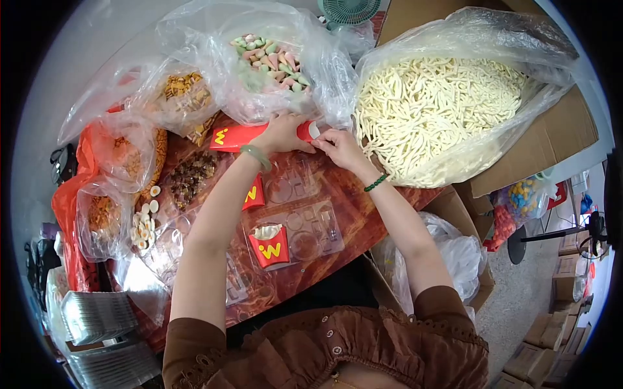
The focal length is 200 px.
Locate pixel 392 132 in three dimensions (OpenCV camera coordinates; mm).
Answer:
(195, -169, 465)

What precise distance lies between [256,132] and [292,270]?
35.5cm

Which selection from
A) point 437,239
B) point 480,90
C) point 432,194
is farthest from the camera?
point 437,239

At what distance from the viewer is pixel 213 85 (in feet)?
1.09

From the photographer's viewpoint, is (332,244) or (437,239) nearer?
(332,244)

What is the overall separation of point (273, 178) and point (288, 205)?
0.230 feet

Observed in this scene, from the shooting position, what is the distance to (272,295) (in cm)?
39.5

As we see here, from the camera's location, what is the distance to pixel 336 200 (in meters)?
0.45

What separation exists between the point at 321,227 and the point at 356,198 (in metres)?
0.10

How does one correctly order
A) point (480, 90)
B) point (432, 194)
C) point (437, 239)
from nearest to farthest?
1. point (480, 90)
2. point (432, 194)
3. point (437, 239)

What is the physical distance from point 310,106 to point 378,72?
209 millimetres

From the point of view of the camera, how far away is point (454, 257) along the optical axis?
2.093ft

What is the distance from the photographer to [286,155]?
0.45 m

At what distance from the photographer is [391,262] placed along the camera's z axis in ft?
2.32

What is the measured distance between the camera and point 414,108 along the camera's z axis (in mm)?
417

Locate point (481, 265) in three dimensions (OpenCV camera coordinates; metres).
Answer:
(0.745, 0.301, 0.632)

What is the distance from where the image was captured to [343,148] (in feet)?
1.27

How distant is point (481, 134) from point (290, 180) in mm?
418

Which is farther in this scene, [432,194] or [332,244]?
[432,194]

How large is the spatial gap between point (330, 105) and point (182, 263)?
1.384 ft

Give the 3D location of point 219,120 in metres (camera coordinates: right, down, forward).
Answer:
(-0.275, -0.223, 0.486)

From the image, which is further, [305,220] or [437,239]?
[437,239]

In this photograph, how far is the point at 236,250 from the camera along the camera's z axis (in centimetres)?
41.3
